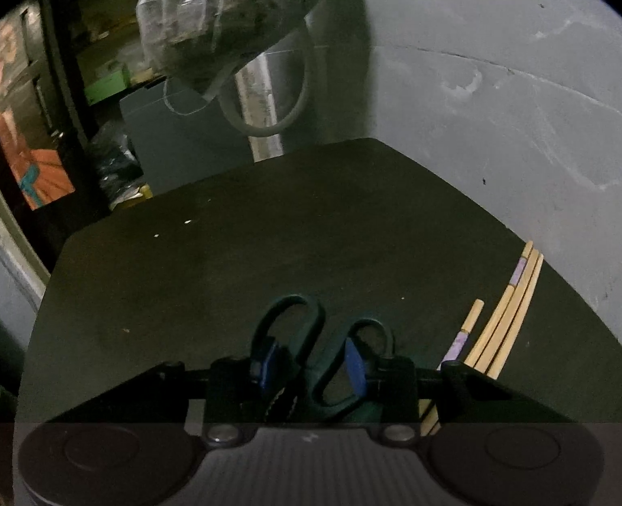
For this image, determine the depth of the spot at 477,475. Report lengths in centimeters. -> 3.7 centimeters
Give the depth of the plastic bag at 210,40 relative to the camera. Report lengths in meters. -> 0.255 meters
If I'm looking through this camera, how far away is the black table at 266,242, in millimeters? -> 255 millimeters
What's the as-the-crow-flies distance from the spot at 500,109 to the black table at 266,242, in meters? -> 0.238 meters
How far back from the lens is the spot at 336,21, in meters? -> 0.375 meters
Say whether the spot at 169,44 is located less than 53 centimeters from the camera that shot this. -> yes
